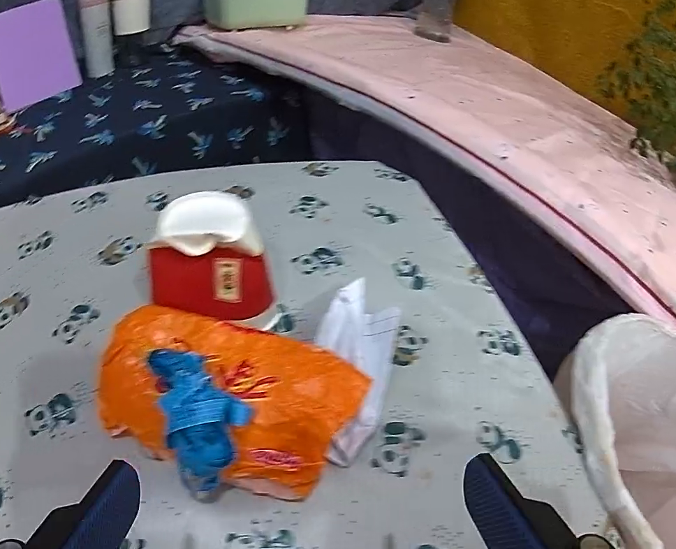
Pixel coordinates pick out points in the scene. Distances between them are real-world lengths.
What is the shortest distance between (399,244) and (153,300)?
0.206 meters

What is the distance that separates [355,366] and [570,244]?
304mm

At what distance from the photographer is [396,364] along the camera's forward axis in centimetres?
27.2

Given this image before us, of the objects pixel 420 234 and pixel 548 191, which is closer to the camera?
pixel 420 234

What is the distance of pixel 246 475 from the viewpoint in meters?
0.191

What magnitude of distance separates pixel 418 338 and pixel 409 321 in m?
0.015

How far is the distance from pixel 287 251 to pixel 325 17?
842 mm

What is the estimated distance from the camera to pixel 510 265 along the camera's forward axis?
25.16 inches

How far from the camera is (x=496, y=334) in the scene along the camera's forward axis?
0.306 meters

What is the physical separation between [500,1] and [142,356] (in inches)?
47.06

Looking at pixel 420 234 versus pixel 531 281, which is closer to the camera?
pixel 420 234

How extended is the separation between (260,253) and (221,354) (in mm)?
58

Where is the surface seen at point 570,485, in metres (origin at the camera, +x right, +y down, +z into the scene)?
(0.152, 0.126, 0.220)

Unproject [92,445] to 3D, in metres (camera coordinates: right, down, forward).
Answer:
(-0.139, 0.093, 0.200)

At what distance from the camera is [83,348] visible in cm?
24.6

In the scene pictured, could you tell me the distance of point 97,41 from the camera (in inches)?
26.76

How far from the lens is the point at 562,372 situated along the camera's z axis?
311 millimetres

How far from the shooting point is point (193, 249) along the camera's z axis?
21.9cm

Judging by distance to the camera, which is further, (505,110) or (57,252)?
(505,110)

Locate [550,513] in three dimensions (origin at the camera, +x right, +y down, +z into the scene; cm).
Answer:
(5.0, 5.1, 7.7)

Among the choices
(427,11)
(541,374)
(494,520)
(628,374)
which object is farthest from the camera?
(427,11)

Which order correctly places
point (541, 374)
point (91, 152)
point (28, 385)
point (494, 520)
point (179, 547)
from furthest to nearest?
point (91, 152) > point (541, 374) > point (28, 385) > point (179, 547) > point (494, 520)

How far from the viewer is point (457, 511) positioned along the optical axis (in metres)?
0.204
